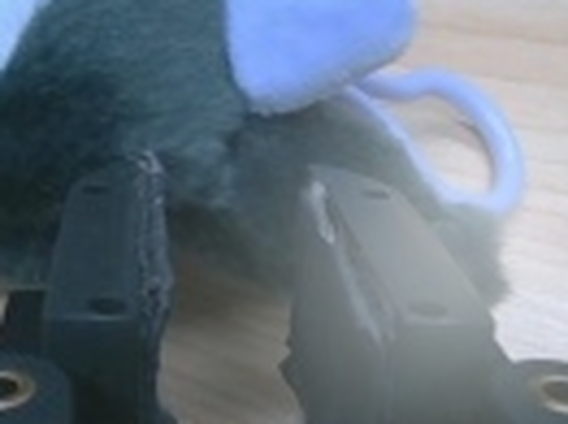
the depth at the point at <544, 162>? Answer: approx. 166 mm
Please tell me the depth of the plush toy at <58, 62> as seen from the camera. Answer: approx. 109 mm
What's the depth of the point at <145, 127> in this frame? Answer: approx. 113 mm
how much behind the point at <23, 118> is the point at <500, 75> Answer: approx. 66 mm
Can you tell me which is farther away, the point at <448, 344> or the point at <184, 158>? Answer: the point at <184, 158>
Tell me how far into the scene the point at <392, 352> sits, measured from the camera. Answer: approx. 75 mm
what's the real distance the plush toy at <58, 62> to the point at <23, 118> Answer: approx. 8 mm
